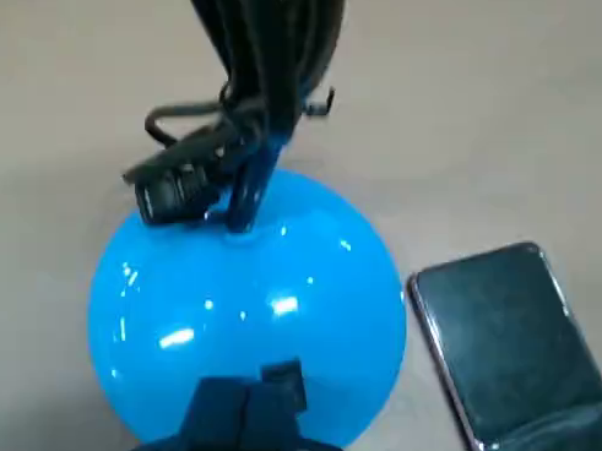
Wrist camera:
Prompt: In this picture, how far from the camera is the point at 91,162? Round it.
Response: 9 inches or so.

Prompt: How far is the point at 242,148 from me, looking through this camera? Round it.
Response: About 5 inches.

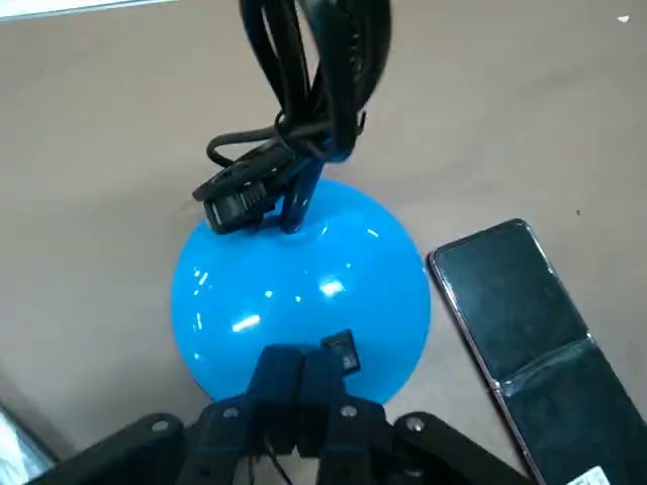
Prompt: In this picture, how far from the camera is the point at 429,195? Round it.
Response: 10 inches or so.

Prompt: How far is the point at 394,203 from me, looking through this camera? Round it.
Response: About 10 inches.

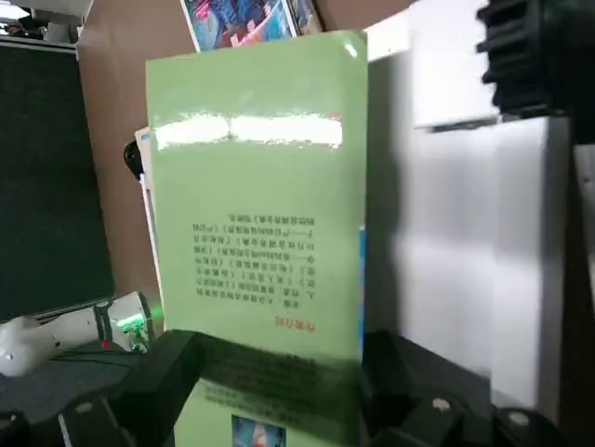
Prompt: In this picture, how far from the camera is the point at 261,345? Round it.
Response: 5 inches or so.

Prompt: How far is the point at 298,408 from me, looking through this camera? Round it.
Response: About 5 inches.

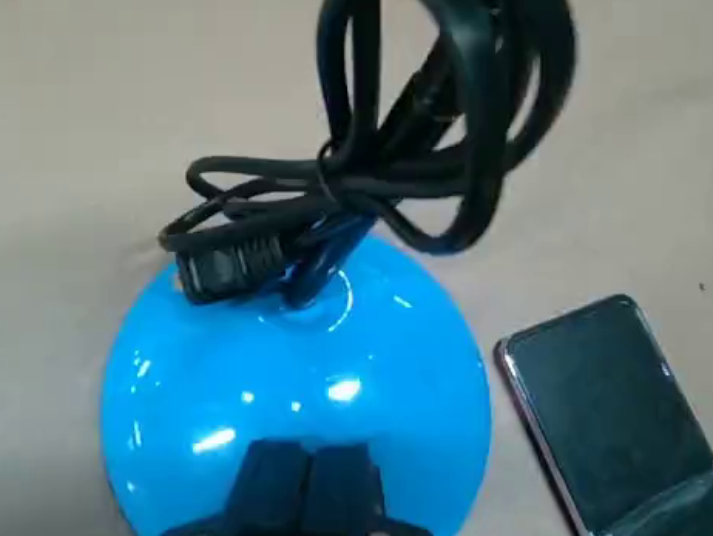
Prompt: In this picture, how far from the camera is the point at 615,427? Round it.
Response: 9 inches or so.

Prompt: How far is the point at 48,326 from me, looking through this camera? Round it.
Response: About 8 inches.

